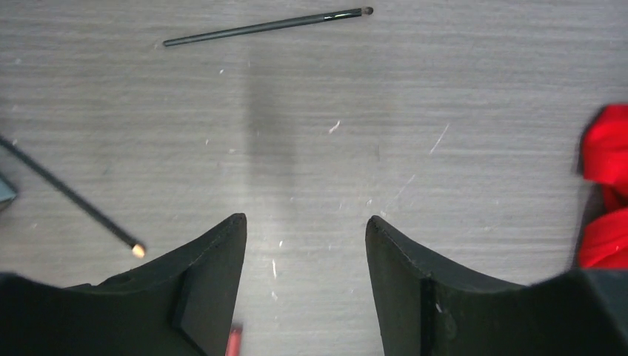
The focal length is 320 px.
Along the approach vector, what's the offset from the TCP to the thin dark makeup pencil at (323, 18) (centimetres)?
approximately 17.7 centimetres
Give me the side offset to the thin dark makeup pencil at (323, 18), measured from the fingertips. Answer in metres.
0.015 metres to the right
